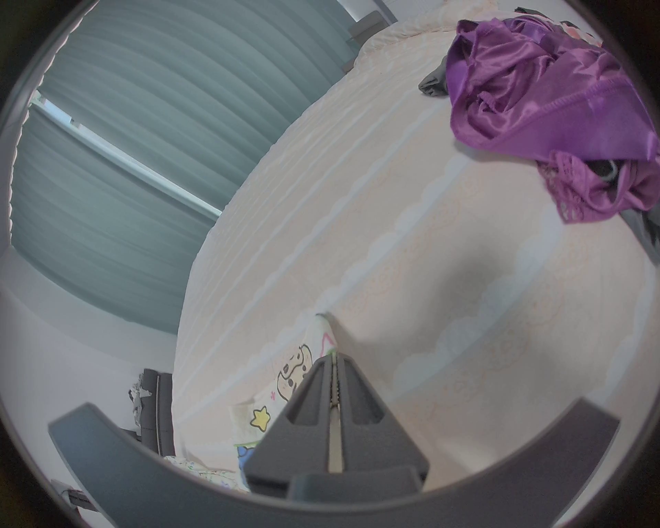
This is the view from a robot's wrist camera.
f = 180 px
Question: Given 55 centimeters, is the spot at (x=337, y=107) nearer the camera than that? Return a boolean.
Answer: true

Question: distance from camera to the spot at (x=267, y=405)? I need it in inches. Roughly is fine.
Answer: Its depth is about 5 inches.

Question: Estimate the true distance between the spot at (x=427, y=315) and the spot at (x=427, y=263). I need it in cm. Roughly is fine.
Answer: Roughly 3 centimeters.

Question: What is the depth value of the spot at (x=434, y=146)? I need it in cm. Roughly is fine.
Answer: It's 13 centimeters away.

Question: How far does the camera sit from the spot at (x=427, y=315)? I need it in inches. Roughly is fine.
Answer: Depth: 3 inches.

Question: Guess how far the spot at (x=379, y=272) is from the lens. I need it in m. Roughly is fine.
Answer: 0.12 meters, roughly.

